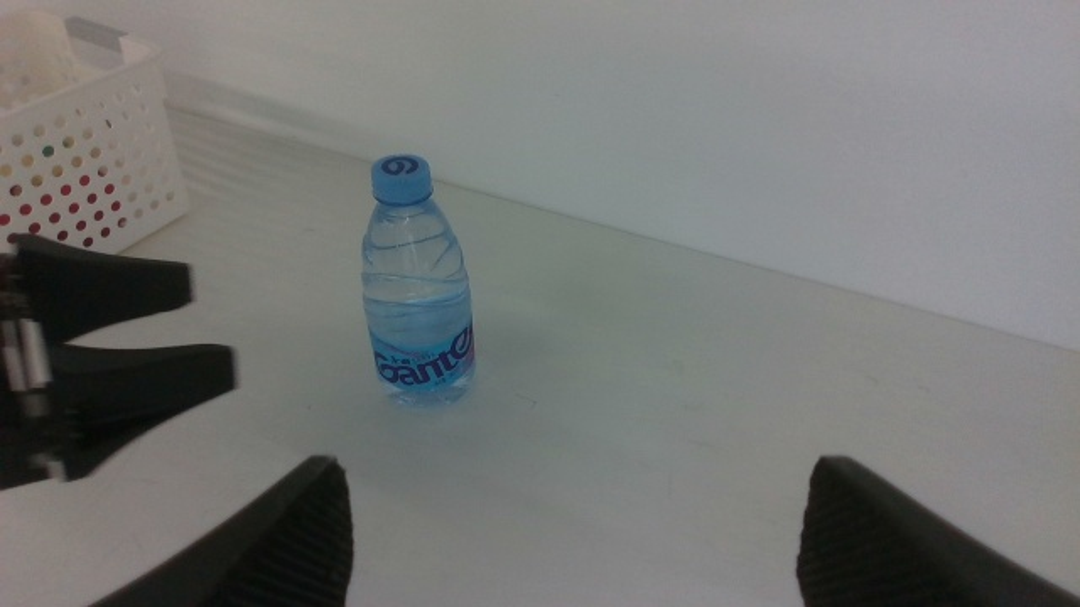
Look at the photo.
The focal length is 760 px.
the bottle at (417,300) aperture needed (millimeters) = 60
